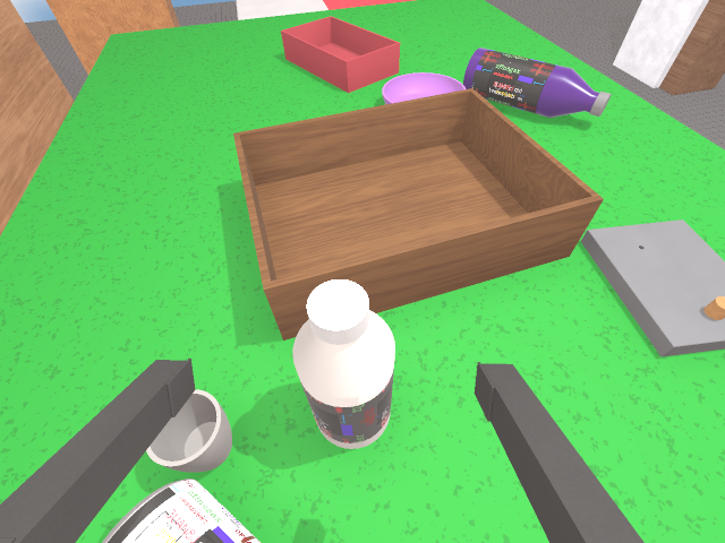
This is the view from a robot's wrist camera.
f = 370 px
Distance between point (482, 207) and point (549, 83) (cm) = 24.2
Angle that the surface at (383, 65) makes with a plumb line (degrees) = 0
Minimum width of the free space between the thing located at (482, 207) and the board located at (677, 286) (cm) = 2.1
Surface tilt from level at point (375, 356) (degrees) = 60
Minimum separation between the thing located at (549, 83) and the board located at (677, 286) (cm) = 20.3
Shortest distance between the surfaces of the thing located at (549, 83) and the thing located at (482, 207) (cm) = 11.0
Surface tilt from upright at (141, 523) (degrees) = 77
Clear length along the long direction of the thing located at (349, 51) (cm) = 19.4
